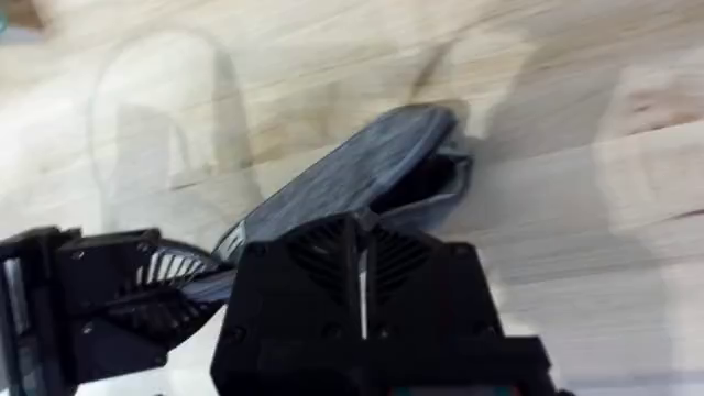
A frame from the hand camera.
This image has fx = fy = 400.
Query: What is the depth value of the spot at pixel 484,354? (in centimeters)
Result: 10.1 centimeters
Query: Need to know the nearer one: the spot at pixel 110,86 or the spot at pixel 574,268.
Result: the spot at pixel 574,268
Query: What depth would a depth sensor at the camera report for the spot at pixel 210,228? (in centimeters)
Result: 37.4 centimeters
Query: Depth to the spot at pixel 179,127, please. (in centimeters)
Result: 36.4 centimeters
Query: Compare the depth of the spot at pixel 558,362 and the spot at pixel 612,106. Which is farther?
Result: the spot at pixel 558,362
